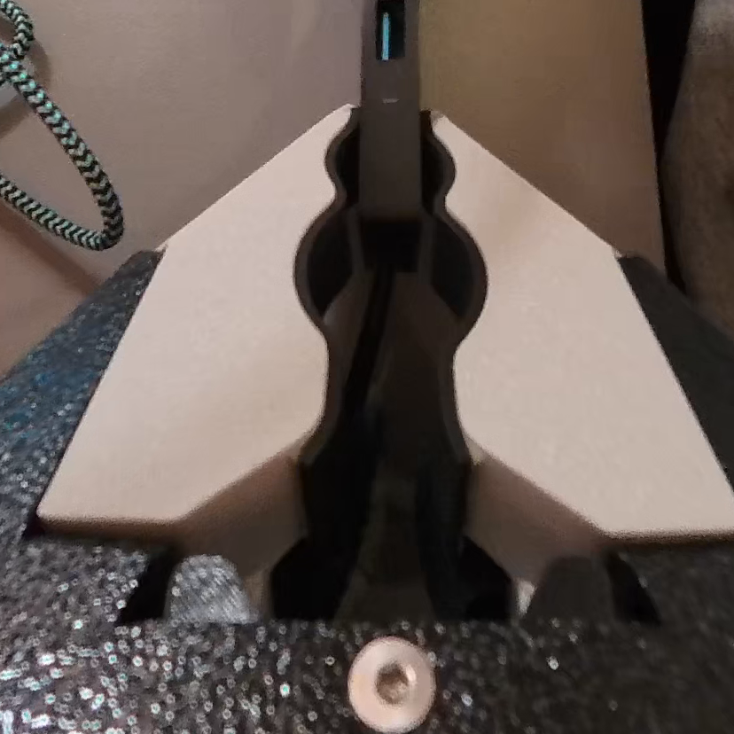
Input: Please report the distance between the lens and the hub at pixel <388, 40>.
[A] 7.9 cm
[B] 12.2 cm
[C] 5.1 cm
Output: B
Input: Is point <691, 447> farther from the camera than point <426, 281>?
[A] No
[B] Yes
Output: A
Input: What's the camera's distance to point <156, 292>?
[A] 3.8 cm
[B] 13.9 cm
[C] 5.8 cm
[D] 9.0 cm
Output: D
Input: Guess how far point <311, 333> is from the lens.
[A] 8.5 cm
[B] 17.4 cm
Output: A
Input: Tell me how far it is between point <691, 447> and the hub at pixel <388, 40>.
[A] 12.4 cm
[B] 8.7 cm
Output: B
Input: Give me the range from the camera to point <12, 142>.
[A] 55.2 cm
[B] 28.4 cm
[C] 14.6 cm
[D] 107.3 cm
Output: C
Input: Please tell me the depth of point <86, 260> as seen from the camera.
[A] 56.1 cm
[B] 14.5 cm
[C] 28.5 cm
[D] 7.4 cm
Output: B
